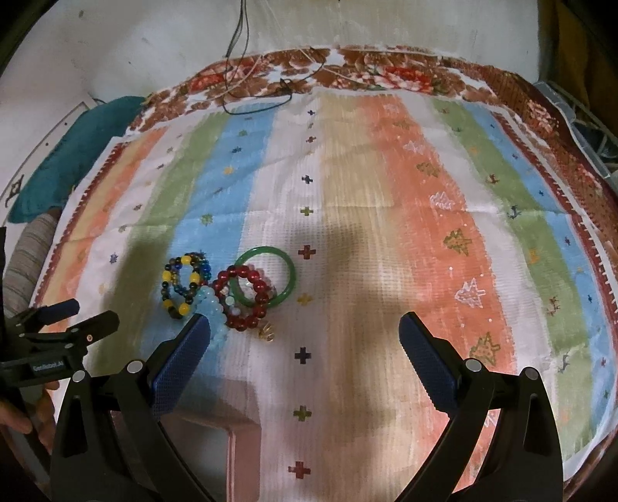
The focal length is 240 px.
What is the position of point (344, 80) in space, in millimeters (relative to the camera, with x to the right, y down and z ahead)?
(103, -486, 539)

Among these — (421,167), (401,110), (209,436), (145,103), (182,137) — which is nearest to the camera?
(209,436)

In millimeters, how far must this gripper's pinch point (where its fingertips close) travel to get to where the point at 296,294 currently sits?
114

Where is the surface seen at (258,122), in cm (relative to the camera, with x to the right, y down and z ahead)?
(-10.7, -28.0, 45.3)

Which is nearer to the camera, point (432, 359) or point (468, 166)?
point (432, 359)

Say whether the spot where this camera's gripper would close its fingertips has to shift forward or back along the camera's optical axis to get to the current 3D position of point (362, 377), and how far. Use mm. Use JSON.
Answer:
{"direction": "forward", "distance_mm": 60}

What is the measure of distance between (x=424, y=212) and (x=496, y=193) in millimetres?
167

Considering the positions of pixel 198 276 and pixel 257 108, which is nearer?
pixel 198 276

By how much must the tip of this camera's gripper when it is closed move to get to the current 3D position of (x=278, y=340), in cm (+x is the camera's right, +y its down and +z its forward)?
(-3.0, 4.9, 8.9)

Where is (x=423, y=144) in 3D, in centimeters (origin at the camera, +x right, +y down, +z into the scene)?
(21.1, -19.8, 36.6)

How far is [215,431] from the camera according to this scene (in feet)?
0.397

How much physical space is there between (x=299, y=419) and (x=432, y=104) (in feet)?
2.217

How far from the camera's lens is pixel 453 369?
0.064m

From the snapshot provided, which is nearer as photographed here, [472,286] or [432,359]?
[432,359]

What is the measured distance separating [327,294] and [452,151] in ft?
1.180

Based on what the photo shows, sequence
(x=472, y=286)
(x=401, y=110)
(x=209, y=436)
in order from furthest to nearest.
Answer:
(x=401, y=110) > (x=472, y=286) > (x=209, y=436)

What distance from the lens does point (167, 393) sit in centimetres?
6.3

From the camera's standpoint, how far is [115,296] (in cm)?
26.2

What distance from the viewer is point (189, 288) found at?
0.261 metres

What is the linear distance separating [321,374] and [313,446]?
7.1 centimetres

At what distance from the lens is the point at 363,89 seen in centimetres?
51.4

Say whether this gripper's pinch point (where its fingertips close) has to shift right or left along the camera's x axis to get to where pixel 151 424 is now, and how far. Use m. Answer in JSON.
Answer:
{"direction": "left", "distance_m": 0.043}

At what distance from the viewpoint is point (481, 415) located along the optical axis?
4.1 cm

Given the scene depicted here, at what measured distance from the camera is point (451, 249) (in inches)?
9.85

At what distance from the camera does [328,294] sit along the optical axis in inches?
9.36

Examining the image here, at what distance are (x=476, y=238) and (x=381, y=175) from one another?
162 millimetres

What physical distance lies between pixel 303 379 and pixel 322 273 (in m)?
0.111
